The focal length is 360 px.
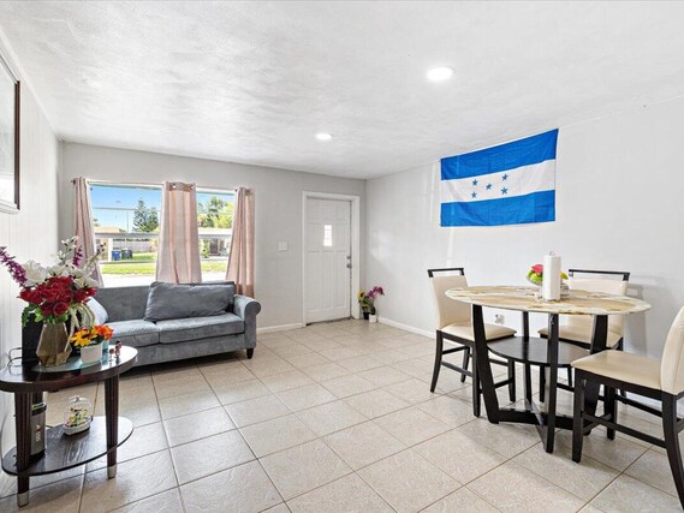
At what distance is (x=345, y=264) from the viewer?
6051 millimetres

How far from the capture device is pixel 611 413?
2.26m

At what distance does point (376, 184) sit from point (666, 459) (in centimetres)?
463

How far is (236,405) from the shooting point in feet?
9.49

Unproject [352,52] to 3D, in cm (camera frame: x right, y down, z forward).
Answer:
(6, -118, 208)

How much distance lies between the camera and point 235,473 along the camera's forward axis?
2040 mm

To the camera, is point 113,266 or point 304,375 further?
point 113,266

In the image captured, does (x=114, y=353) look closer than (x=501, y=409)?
Yes

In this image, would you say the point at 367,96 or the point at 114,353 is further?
the point at 367,96

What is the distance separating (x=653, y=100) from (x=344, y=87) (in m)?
2.35

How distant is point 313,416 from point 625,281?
8.63ft

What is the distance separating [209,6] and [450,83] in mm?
1553

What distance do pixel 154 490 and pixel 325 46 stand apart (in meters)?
2.57

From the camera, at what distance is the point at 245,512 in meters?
1.74

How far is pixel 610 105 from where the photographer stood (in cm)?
279

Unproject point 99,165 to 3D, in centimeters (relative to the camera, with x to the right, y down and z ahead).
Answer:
(-272, -102, 412)

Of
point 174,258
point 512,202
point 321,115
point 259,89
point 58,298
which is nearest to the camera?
point 58,298

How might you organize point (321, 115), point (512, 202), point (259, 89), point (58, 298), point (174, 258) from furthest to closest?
point (174, 258), point (512, 202), point (321, 115), point (259, 89), point (58, 298)

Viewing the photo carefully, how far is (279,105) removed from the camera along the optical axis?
2.88 metres

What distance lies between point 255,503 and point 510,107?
3186 millimetres

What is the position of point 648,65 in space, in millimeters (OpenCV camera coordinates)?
(1887, -1176, 2163)

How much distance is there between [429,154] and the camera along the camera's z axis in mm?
4361

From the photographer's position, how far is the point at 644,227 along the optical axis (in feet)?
9.28
